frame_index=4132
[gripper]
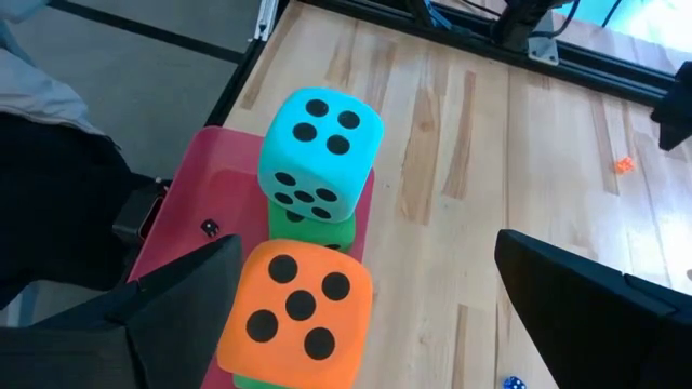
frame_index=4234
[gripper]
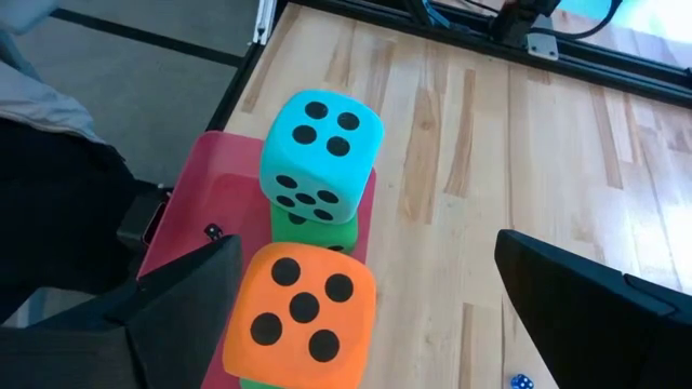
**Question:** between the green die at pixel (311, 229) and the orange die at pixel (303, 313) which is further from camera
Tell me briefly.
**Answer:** The green die is farther.

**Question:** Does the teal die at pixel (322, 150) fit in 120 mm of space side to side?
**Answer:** yep

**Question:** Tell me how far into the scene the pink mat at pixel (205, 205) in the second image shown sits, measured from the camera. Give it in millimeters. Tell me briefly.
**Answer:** 381 mm or so.

